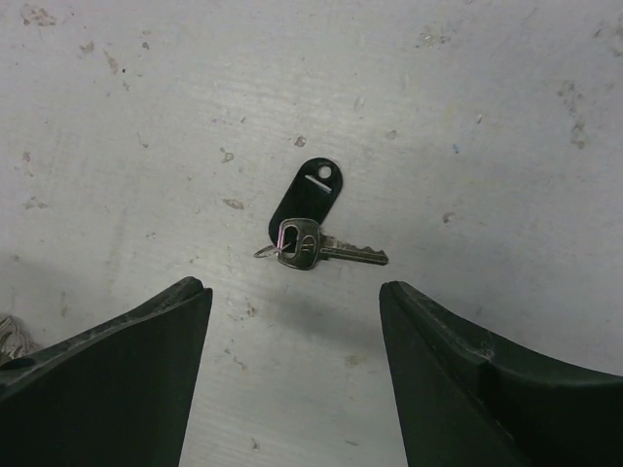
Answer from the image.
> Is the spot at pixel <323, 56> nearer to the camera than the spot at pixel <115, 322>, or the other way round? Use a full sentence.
Of the two, the spot at pixel <115, 322> and the spot at pixel <323, 56>, the one nearest the camera is the spot at pixel <115, 322>.
